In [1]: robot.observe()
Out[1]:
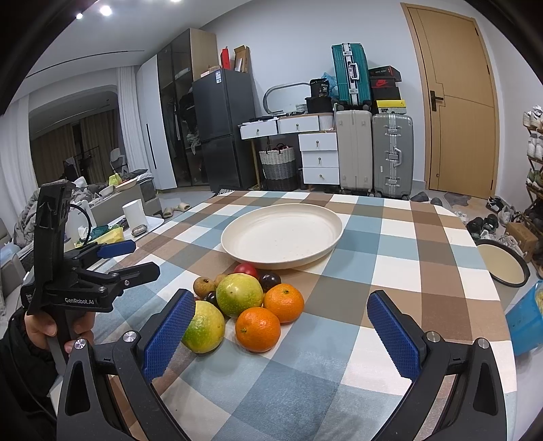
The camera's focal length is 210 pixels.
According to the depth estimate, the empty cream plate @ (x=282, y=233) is 402 millimeters from the camera.
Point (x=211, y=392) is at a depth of 147 millimeters.
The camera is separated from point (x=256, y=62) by 2023 millimeters.
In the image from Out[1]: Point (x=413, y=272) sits 258 millimeters from the camera.
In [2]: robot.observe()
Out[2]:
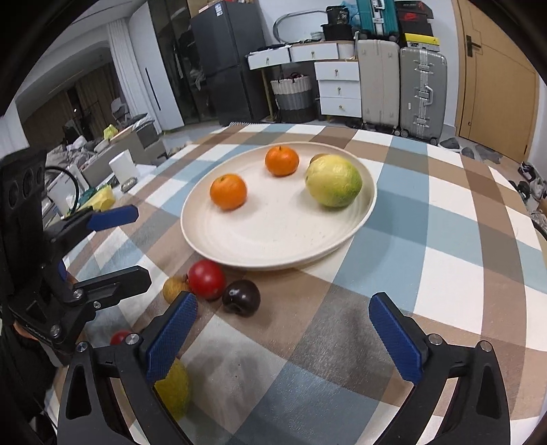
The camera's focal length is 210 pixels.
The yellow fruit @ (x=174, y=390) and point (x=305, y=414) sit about 86 millimeters from each other.
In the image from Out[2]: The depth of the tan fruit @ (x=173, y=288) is 154 millimeters.
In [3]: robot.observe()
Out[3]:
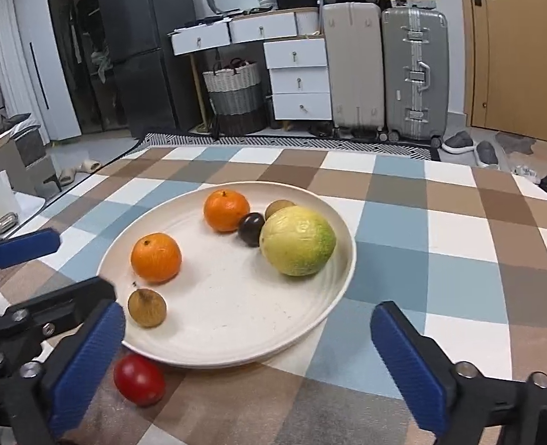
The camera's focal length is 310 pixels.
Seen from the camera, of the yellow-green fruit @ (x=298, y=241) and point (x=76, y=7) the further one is point (x=76, y=7).
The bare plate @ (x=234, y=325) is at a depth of 216 millimeters.
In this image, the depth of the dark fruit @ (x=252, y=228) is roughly 276 millimeters.
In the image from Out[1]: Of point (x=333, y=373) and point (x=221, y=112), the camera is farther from point (x=221, y=112).
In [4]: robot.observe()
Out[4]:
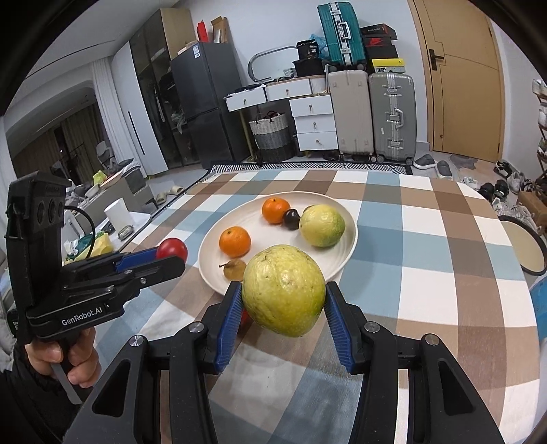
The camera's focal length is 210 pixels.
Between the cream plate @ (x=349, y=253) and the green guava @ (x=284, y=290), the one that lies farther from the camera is the cream plate.
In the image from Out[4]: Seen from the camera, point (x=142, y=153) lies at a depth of 2947 millimeters.
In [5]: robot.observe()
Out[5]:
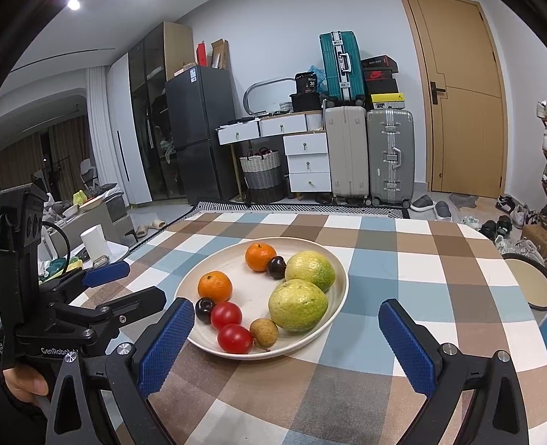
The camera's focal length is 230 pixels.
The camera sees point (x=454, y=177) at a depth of 1750 millimeters.
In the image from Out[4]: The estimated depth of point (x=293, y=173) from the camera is 509 millimeters.
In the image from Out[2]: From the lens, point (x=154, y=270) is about 209 millimeters away.
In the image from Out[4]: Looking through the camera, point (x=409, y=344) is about 69 millimeters away.
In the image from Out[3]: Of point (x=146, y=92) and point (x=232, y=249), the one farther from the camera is point (x=146, y=92).
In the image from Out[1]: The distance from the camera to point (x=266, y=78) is 2115 millimeters.
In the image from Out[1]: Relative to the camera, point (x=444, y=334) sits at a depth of 159 millimeters.
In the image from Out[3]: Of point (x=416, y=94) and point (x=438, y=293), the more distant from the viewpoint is point (x=416, y=94).
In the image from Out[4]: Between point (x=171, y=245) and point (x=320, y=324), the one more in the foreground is point (x=171, y=245).
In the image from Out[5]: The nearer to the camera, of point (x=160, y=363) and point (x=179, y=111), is point (x=160, y=363).
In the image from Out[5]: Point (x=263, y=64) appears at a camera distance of 2069 millimeters.
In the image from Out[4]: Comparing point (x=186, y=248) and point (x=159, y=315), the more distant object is point (x=159, y=315).
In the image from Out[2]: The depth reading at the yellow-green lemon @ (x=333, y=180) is 187 millimeters.
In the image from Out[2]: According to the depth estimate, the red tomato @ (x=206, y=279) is 155 millimeters from the camera.
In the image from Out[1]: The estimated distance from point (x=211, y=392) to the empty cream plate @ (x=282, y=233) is 304 millimeters.
